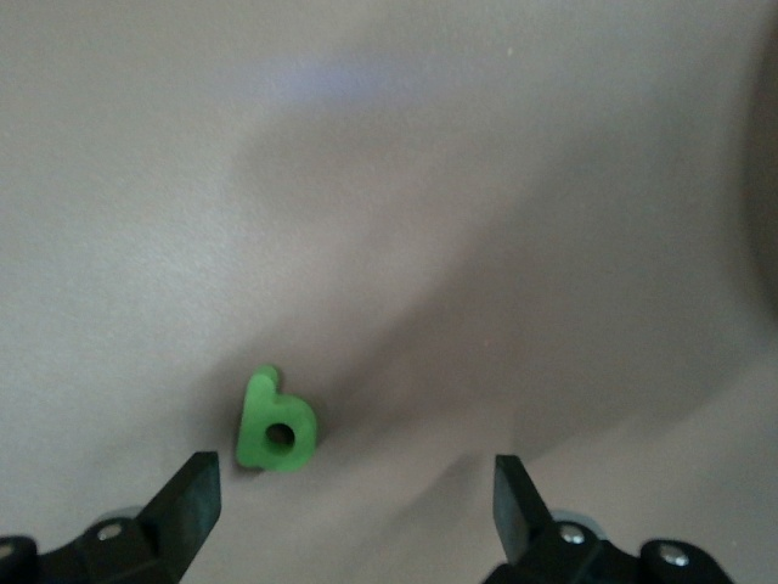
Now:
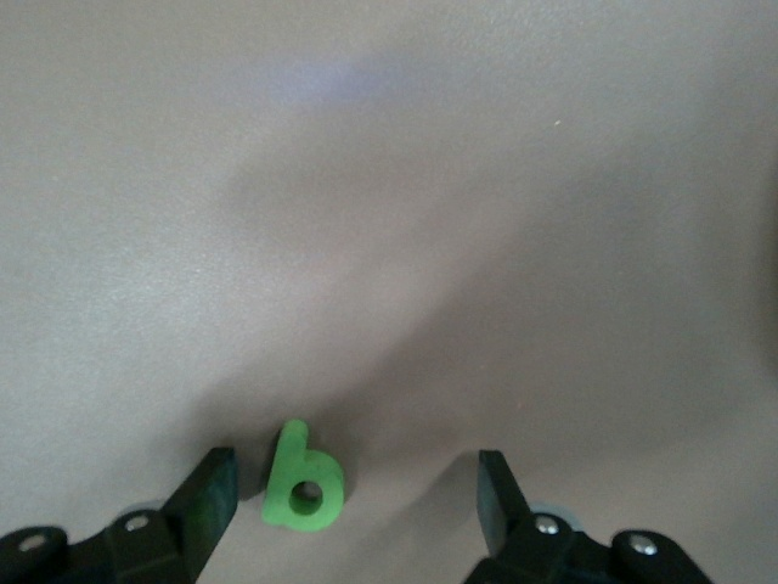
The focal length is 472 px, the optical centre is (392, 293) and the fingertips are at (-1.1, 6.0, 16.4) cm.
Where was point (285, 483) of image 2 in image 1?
[257, 426]
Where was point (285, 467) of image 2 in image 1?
[255, 411]
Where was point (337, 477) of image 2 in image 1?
[308, 419]
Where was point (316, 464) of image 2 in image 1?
[286, 407]
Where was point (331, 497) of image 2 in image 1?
[303, 438]
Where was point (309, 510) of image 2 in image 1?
[282, 451]
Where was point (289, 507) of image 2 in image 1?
[263, 449]
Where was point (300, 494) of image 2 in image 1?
[273, 435]
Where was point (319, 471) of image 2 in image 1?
[290, 414]
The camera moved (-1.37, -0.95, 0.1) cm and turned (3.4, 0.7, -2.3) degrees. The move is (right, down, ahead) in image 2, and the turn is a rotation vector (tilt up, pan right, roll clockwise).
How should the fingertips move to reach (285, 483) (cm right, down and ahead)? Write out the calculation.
In image 1: (257, 426)
Lens distortion: small
With the camera's turn undone = (257, 426) rotated by (-3.4, -0.7, 2.3) degrees = (242, 452)
Shift in x = 242 - 285 = -43 px
Pixels from centre = 242 - 392 = -150 px
Depth = (focal length × move right - pixels from centre × move ahead) / shift = (472 × (-1.37) - (-150) × 0.1) / (-43) = (-646.64 - (-15)) / (-43) = -631.64 / (-43) = 14.7 cm
Right of the camera = (x - centre x) × depth / focal length = (285 - 392) × 14.7 / 472 = -3.3 cm
Down from the camera = (y - centre y) × depth / focal length = (483 - 293) × 14.7 / 472 = 5.9 cm
Offset = (right, down, depth) - fingertips = (-3.3, 5.9, 14.7) - (-1.1, 6.0, 16.4) = (-2.2, -0.1, -1.7) cm
If I closed now, would that point be between the fingertips? maybe
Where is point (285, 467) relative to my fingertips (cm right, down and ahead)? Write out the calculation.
In image 1: (255, 411)
Lens distortion: small
With the camera's turn undone = (255, 411) rotated by (-3.4, -0.7, 2.3) degrees = (241, 436)
Shift in x = 241 - 285 = -44 px
Pixels from centre = 241 - 392 = -151 px
Depth = (focal length × move right - pixels from centre × move ahead) / shift = (472 × (-1.37) - (-151) × 0.1) / (-44) = (-646.64 - (-15.1)) / (-44) = -631.54 / (-44) = 14.4 cm
Right of the camera = (x - centre x) × depth / focal length = (285 - 392) × 14.4 / 472 = -3.3 cm
Down from the camera = (y - centre y) × depth / focal length = (467 - 293) × 14.4 / 472 = 5.3 cm
Offset = (right, down, depth) - fingertips = (-3.3, 5.3, 14.4) - (-1.1, 6.0, 16.4) = (-2.2, -0.7, -2.0) cm
If I closed now, would that point be between the fingertips? maybe
